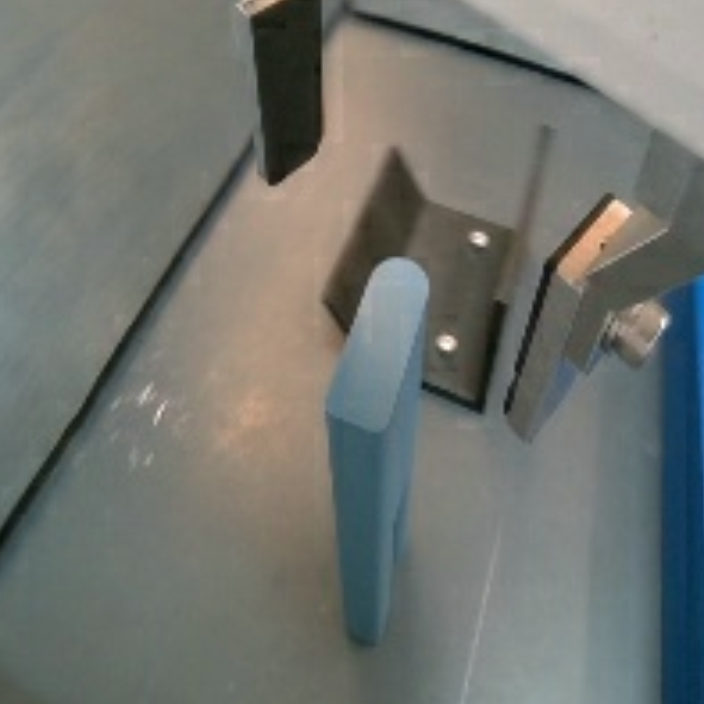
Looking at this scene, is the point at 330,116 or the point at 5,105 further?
the point at 330,116

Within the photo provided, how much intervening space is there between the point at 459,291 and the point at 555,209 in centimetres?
10.7

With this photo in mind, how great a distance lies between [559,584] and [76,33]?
394mm

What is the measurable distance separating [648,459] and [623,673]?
0.324ft

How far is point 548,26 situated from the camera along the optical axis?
73mm

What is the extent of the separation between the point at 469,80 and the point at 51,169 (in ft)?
1.13

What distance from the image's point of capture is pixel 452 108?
485 mm

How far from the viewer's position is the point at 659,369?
0.35 meters

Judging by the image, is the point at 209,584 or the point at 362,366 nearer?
the point at 362,366

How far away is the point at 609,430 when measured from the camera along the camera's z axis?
1.089ft

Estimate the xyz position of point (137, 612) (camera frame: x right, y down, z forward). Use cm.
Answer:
(-11.1, 10.2, 28.8)

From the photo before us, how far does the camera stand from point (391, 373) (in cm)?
16.9

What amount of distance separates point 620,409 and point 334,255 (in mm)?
205

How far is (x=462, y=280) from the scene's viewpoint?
0.38m

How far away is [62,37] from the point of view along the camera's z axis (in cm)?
37.0

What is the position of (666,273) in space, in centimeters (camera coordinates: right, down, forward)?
(5.2, -1.0, 9.1)

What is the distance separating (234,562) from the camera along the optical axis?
0.30m

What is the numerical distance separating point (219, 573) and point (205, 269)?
0.568 ft

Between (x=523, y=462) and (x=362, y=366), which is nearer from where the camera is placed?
(x=362, y=366)

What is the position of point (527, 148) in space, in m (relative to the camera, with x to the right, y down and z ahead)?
(0.143, -0.125, 0.457)

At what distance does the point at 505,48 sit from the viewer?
513mm

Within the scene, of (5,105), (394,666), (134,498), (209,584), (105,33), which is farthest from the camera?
(105,33)

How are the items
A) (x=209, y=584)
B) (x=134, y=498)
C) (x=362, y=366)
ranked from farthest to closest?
(x=134, y=498) → (x=209, y=584) → (x=362, y=366)
